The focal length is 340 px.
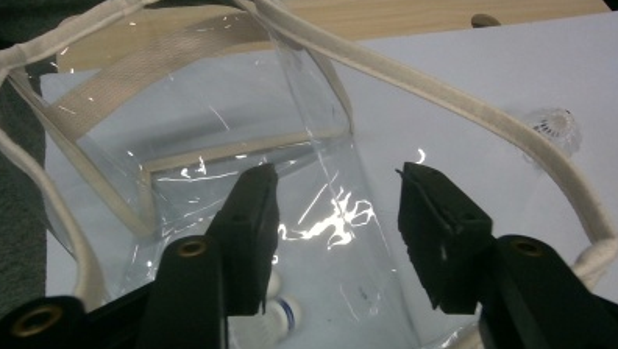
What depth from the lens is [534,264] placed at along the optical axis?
63 millimetres

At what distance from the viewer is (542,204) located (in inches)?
14.09

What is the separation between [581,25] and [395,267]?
0.468 meters

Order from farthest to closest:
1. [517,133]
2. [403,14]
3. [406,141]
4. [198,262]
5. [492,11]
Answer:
[492,11] → [403,14] → [406,141] → [517,133] → [198,262]

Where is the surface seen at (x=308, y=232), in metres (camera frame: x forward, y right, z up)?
(0.305, -0.001, -0.052)

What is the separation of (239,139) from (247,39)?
0.111 m

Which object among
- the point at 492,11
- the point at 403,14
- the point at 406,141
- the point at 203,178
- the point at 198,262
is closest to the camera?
the point at 198,262

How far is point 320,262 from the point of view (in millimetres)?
298

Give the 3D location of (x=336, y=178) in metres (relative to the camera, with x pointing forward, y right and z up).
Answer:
(0.329, 0.026, -0.004)

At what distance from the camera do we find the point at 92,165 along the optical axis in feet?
0.732

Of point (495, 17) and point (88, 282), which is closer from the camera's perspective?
point (88, 282)

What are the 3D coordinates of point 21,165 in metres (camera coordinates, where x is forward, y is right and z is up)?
(0.130, -0.112, 0.003)

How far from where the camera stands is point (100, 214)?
286 millimetres

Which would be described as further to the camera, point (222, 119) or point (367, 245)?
point (222, 119)

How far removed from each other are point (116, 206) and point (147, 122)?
113 millimetres

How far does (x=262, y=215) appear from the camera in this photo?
3.07 inches

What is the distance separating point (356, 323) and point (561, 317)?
253 mm

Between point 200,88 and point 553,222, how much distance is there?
0.390 meters

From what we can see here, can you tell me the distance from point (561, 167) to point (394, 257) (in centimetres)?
18.7

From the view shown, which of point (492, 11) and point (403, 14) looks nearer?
point (403, 14)

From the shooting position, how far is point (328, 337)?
0.278 metres

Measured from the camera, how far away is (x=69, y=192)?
0.946ft

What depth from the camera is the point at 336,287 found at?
292 millimetres
